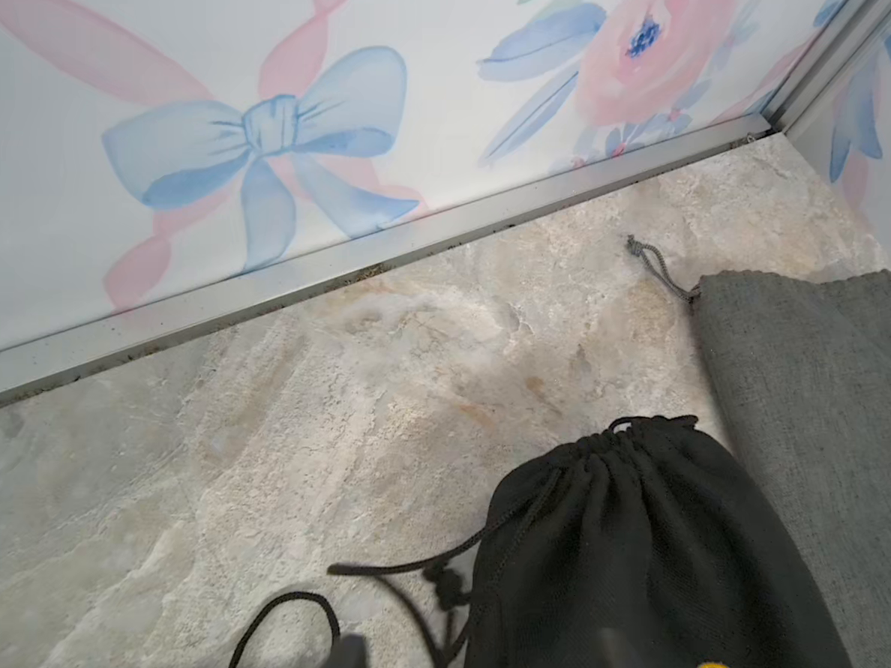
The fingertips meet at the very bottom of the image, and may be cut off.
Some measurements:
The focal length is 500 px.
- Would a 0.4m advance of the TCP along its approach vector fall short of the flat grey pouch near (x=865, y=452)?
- no
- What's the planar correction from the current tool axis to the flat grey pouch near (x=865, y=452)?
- To line the gripper up with the flat grey pouch near (x=865, y=452) in its own frame, it should move 0.241m right and 0.100m down.
